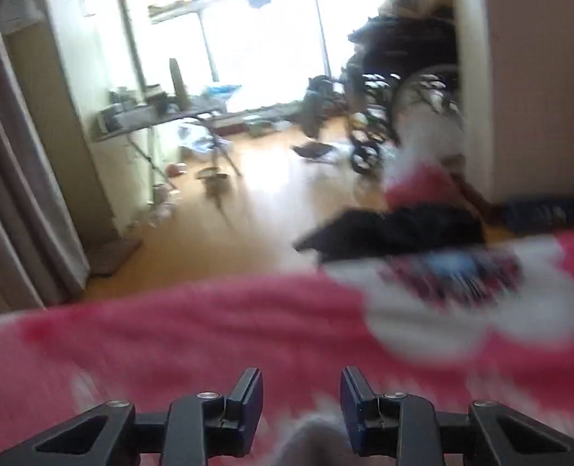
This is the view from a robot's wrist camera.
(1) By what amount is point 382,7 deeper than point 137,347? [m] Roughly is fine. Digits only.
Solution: 1.12
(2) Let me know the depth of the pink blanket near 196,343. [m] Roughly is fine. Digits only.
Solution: 0.32
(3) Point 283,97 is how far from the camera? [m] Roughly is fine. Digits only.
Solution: 2.75
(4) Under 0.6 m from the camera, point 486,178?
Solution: no
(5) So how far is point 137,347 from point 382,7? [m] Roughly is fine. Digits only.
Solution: 1.60
